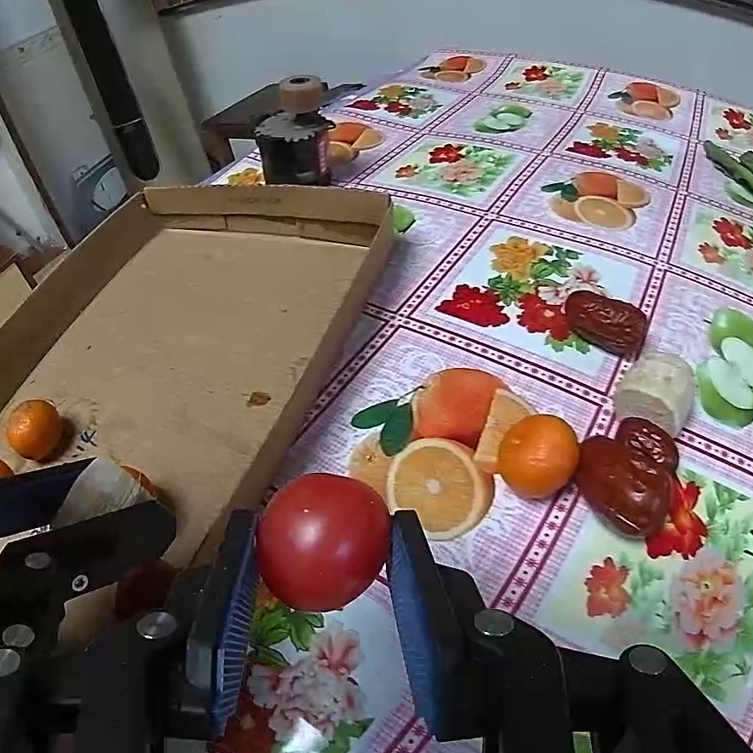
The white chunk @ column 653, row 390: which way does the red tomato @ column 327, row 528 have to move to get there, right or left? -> right
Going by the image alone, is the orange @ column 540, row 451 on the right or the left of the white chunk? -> left
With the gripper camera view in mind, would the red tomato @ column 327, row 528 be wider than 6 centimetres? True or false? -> false
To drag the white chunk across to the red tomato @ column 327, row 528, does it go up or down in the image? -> down
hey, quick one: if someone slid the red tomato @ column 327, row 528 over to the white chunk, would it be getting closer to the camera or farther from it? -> farther
